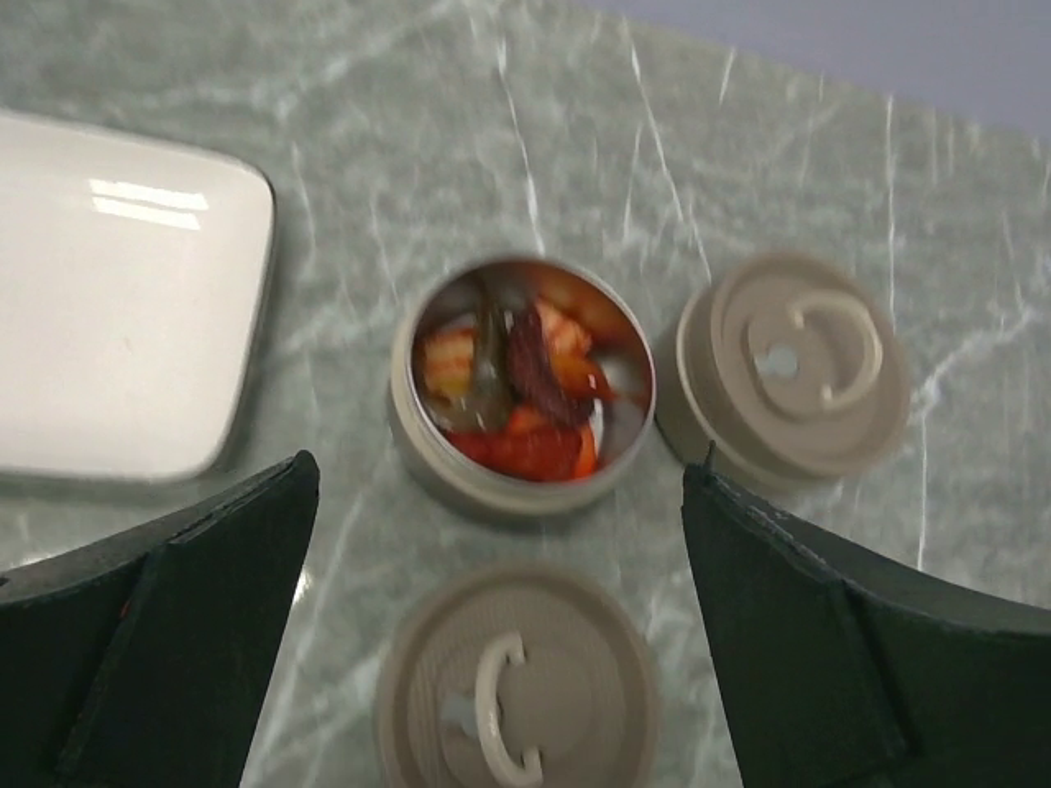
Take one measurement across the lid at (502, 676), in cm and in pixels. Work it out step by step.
True size ≈ 11.3 cm
Edges: (381, 676), (652, 676)
Size in pixels = 652 − 381 = 271 px
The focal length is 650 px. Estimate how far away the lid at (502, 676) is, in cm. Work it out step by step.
Depth = focal length × true size ÷ size in pixels = 650 × 11.3 ÷ 271 = 27.1 cm
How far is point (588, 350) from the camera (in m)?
0.305
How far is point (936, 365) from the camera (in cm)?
42.3
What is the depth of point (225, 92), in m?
0.339
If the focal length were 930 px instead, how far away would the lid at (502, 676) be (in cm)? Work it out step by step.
Depth = focal length × true size ÷ size in pixels = 930 × 11.3 ÷ 271 = 38.8 cm
